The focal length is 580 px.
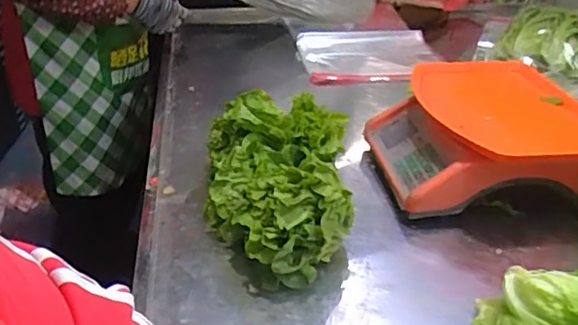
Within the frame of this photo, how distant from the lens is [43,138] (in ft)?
4.074

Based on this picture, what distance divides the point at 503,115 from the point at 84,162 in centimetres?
87.6

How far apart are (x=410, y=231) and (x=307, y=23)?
0.804 m

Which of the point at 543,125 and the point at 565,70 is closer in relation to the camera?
the point at 543,125

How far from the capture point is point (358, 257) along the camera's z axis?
755 millimetres

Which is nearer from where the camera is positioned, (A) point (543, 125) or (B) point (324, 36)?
(A) point (543, 125)

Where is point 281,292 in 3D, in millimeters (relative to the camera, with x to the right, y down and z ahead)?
(-9, 151, 673)

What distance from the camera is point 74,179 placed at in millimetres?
1282

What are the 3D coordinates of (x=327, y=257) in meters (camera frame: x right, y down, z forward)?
(0.046, 0.116, 0.706)

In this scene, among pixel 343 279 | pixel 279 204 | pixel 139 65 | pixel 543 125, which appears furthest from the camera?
pixel 139 65

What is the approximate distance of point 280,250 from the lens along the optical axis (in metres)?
0.646

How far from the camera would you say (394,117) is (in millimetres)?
961

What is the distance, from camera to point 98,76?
4.089 ft

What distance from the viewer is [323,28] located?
1.447 metres

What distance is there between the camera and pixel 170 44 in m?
1.319

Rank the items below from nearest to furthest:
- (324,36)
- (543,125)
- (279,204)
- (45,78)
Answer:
(279,204) → (543,125) → (45,78) → (324,36)

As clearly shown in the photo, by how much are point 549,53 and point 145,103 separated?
906mm

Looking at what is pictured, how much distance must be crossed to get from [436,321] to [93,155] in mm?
909

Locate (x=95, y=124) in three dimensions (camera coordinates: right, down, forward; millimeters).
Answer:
(-434, -85, 1277)

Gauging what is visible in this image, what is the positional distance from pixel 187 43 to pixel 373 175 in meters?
0.790

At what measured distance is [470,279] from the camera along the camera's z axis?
731 mm

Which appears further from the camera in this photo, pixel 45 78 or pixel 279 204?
pixel 45 78

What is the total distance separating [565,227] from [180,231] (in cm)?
51.5
